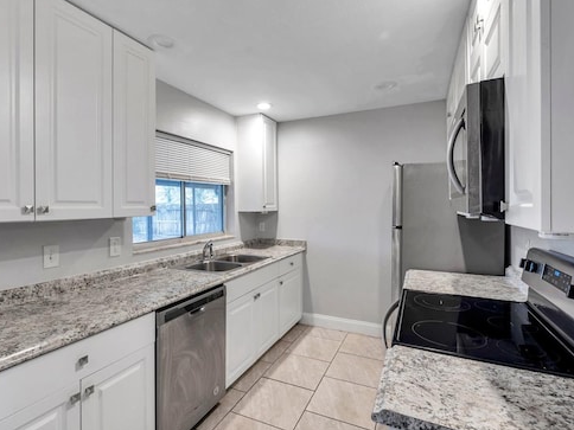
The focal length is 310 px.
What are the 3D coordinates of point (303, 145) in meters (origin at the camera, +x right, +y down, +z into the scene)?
(0.18, -0.83, 3.65)

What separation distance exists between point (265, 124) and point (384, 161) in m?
1.36

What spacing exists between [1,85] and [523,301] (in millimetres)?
2547

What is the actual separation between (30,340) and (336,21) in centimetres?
201

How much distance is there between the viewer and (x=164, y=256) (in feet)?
7.97

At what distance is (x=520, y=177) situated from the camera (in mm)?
795

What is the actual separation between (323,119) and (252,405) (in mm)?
2853

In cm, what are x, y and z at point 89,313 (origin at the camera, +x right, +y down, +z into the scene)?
(-89, 44, 137)

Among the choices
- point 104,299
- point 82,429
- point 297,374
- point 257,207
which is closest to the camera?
point 82,429

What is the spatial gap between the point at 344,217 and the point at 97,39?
106 inches

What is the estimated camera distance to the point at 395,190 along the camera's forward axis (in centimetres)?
265

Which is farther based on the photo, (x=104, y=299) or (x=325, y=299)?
(x=325, y=299)

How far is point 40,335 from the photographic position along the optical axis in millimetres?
1124

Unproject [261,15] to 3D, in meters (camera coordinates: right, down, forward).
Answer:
(-0.14, -1.06, 1.60)

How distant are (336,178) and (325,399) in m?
2.14

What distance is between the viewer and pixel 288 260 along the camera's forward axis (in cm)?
324

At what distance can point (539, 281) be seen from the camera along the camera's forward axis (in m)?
1.25

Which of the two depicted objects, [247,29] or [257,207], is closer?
[247,29]

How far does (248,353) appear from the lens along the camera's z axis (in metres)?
2.50

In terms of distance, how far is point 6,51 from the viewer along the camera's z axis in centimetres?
119

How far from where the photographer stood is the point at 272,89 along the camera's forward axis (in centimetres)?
266

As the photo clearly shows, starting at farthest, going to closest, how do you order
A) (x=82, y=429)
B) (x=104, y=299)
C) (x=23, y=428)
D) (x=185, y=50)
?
(x=185, y=50), (x=104, y=299), (x=82, y=429), (x=23, y=428)

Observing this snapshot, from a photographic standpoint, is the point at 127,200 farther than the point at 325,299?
No
